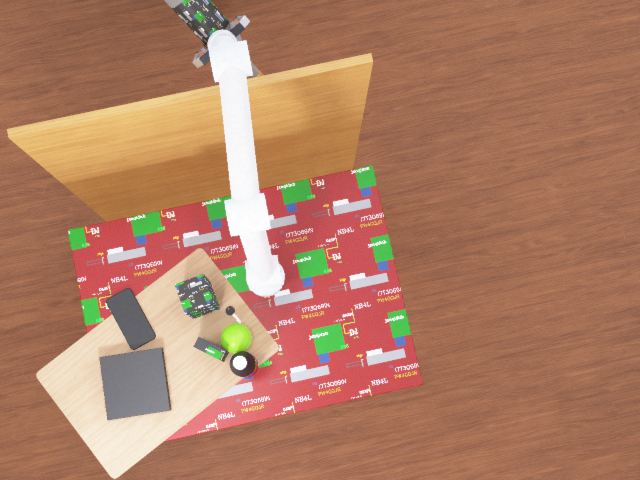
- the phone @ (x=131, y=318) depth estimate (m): 2.62
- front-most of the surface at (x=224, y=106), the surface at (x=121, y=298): surface at (x=224, y=106)
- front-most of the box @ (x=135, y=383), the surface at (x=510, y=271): box @ (x=135, y=383)
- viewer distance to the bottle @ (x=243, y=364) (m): 2.38
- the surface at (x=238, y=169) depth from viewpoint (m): 2.08
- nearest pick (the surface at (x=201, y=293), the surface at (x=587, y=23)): surface at (x=201, y=293)
